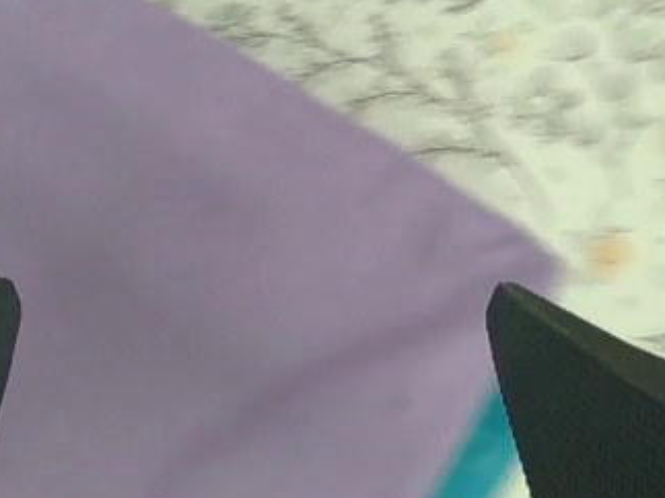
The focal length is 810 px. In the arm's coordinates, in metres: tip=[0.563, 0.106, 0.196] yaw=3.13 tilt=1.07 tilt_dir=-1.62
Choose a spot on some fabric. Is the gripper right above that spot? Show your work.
Fabric: pixel (254, 379)
Spot straight below the gripper: (224, 329)
Error right in the picture ~ 0.011 m
Error up in the picture ~ -0.018 m
Picture right, in the arm's axes = (cos(yaw), sin(yaw)) = (cos(3.13), sin(3.13)) = (-1.000, 0.012)
Picture up, in the arm's axes = (-sin(yaw), cos(yaw)) = (-0.012, -1.000)
Move = error right * picture right + error up * picture up = 0.011 * (-1.000, 0.012) + (-0.018) * (-0.012, -1.000) = (-0.011, 0.018) m
New position = tip + move = (0.563, 0.106) + (-0.011, 0.018) = (0.552, 0.124) m
Distance to move = sqrt((-0.011)**2 + 0.018**2) = 0.021 m
Lined up (within 0.02 m)? 0.021 >= 0.02, so no
